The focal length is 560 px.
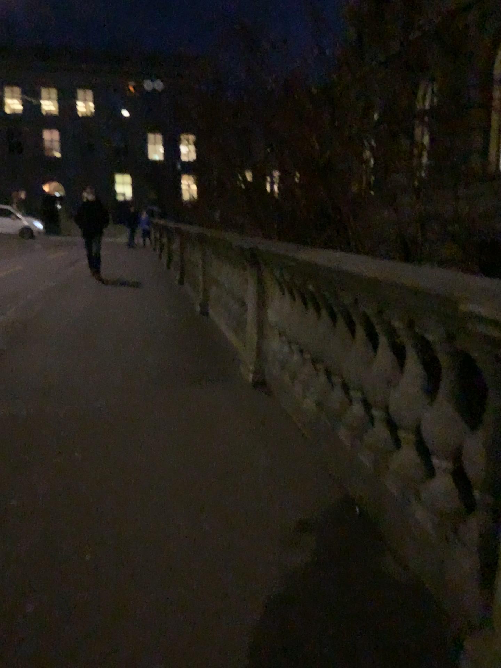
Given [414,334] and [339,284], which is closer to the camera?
[414,334]

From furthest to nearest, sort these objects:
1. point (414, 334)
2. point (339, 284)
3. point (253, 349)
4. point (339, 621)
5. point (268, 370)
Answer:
point (253, 349) → point (268, 370) → point (339, 284) → point (414, 334) → point (339, 621)

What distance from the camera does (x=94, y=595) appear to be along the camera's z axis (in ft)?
6.55

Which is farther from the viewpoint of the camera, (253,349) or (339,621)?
(253,349)

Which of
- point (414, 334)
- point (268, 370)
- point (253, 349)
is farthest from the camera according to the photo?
point (253, 349)

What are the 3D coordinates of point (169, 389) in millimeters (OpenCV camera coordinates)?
(-612, 476, 4289)

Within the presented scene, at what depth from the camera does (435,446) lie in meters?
2.04

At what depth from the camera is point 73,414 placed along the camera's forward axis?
149 inches

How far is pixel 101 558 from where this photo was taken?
7.25 feet

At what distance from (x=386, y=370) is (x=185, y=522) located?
3.61ft

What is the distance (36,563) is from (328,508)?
1230mm

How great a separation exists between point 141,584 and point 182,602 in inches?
7.7

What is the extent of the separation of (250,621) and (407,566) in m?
0.60

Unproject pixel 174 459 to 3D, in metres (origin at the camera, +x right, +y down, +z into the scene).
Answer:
(-0.41, 0.73, 3.09)

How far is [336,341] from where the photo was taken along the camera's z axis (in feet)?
9.75

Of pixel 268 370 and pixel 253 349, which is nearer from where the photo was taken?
pixel 268 370

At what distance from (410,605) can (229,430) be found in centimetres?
173

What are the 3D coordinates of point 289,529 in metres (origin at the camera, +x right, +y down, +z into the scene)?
(0.17, 0.86, 2.38)

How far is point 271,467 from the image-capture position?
2.96 metres

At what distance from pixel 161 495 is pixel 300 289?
1468mm

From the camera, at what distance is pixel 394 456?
7.64 feet

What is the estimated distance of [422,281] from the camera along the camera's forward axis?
1.88m

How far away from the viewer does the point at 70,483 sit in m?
2.84
